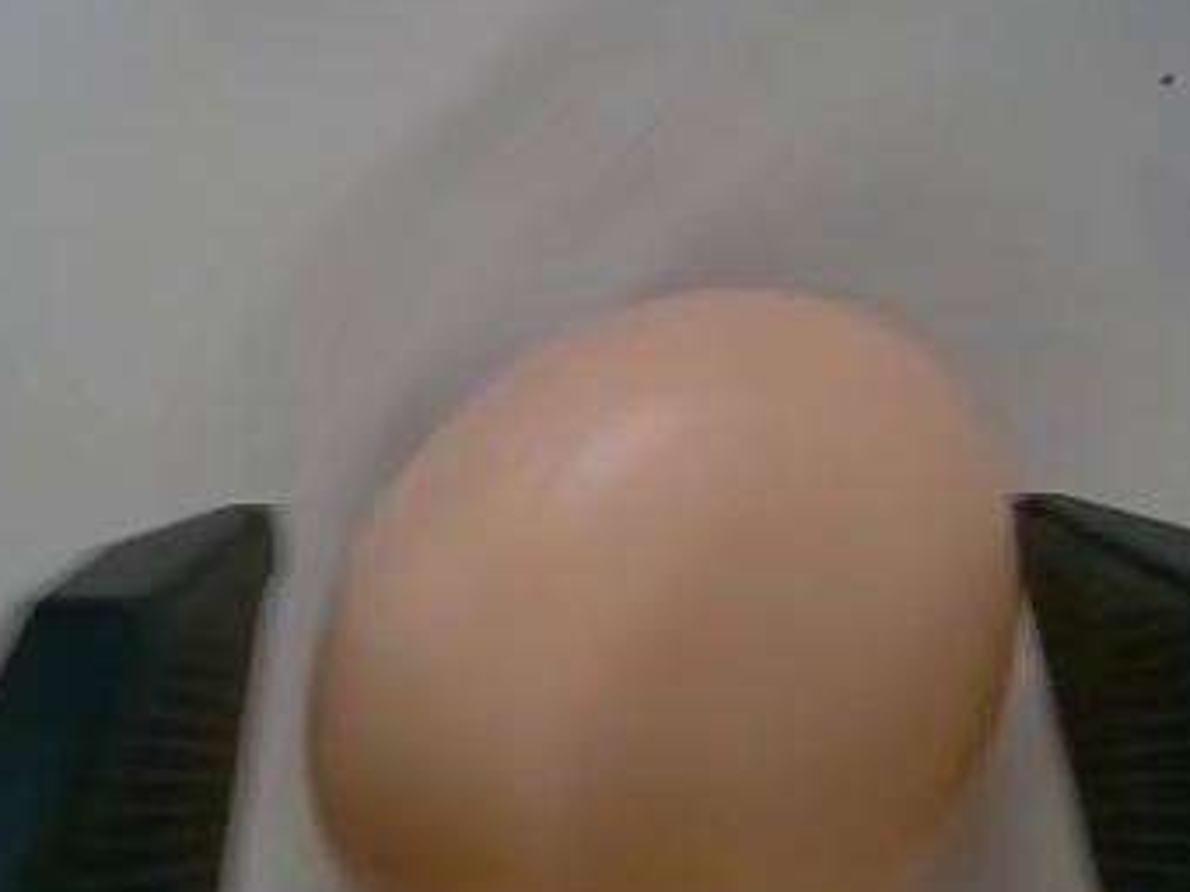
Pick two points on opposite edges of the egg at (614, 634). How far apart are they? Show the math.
True span ≈ 4.1 cm
Endpoints: (372, 513), (960, 807)
Span in pixels = √((960 − 372)² + (807 − 513)²) = 657 px
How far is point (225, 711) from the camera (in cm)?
8.7
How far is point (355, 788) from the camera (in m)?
0.080
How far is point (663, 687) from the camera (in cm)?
7.6
